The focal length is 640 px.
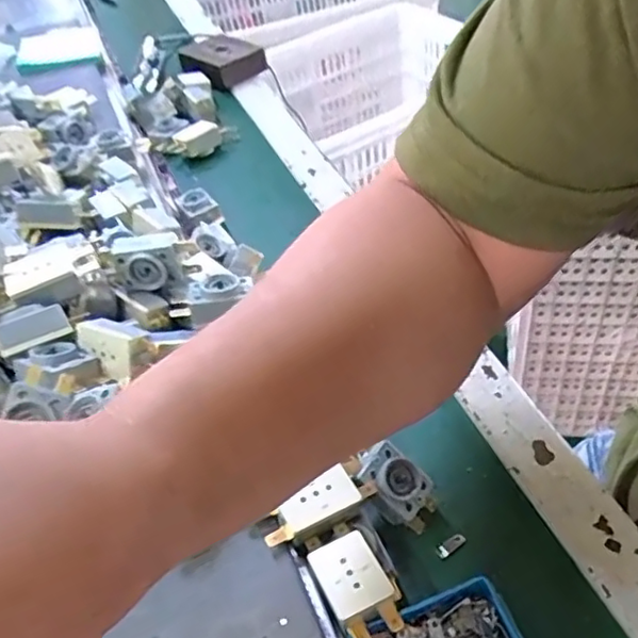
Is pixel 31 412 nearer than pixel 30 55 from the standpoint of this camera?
Yes

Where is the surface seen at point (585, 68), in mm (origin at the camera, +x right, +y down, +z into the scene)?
(92, -84, 228)

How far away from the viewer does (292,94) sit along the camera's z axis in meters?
1.235

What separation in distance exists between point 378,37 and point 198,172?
82.7 cm

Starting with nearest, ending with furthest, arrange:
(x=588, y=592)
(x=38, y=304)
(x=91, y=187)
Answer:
(x=588, y=592) < (x=38, y=304) < (x=91, y=187)

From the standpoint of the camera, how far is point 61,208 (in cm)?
46.9

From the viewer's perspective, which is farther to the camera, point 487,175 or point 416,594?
point 416,594

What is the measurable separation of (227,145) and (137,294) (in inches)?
11.95

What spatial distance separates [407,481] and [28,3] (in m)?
1.185

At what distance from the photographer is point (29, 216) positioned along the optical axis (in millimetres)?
462

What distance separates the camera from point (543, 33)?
23.6 centimetres

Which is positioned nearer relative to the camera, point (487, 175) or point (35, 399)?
point (487, 175)

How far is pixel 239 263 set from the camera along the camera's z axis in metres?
0.457

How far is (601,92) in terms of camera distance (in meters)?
0.227

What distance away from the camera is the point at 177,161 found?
25.73 inches

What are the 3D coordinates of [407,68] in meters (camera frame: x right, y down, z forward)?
(0.189, -0.497, 1.391)

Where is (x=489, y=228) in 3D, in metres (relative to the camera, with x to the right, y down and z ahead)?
(0.072, -0.036, 0.268)

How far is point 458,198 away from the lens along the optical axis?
0.266 meters

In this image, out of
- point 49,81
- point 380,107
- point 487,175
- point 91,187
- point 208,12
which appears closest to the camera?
point 487,175

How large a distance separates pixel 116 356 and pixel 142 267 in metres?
0.067

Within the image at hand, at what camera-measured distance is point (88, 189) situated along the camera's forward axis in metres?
0.518

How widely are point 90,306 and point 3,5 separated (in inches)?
38.22

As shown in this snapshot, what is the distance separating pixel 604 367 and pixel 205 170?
0.752 m
